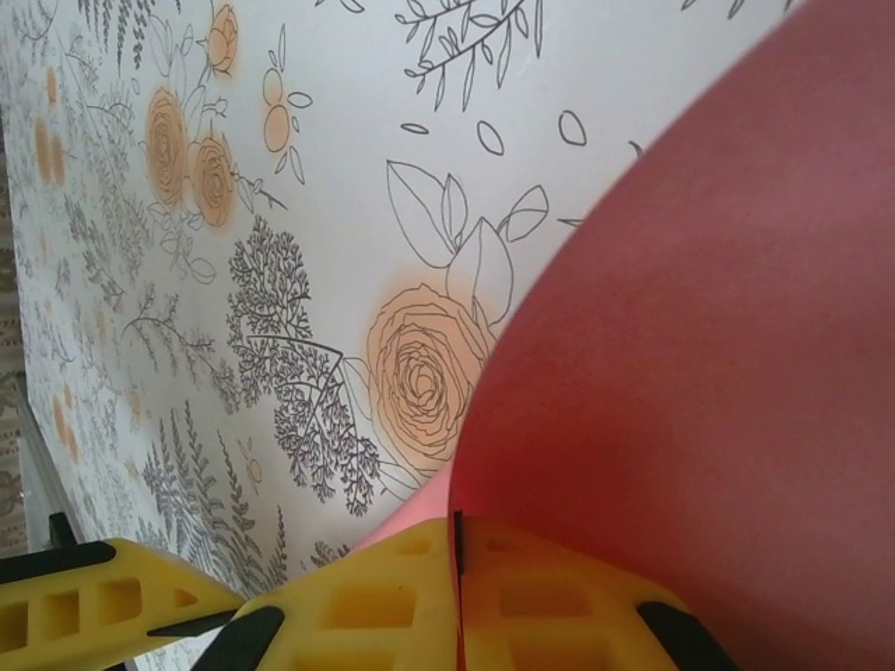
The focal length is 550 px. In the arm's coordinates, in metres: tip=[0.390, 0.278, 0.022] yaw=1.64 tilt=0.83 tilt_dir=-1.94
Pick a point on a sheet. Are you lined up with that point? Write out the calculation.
Sheet: pixel (290, 220)
Where the gripper would land, going straight down: (495, 523)
Error right in the image ≈ -0.065 m
Error up in the image ≈ 0.060 m
Image right, in the arm's axes = (cos(yaw), sin(yaw)) = (cos(1.64), sin(1.64)) = (-0.069, 0.998)
Image up, in the arm's axes = (-sin(yaw), cos(yaw)) = (-0.998, -0.069)
Move = error right × image right + error up × image up = -0.065 × (-0.069, 0.998) + 0.060 × (-0.998, -0.069) = (-0.055, -0.069) m
Goal = tip + move = (0.390, 0.278) + (-0.055, -0.069) = (0.335, 0.209) m
Length of the move = √((-0.055)² + (-0.069)²) = 0.088 m
Lined up (within 0.02 m)? 0.088 ≥ 0.02, so no
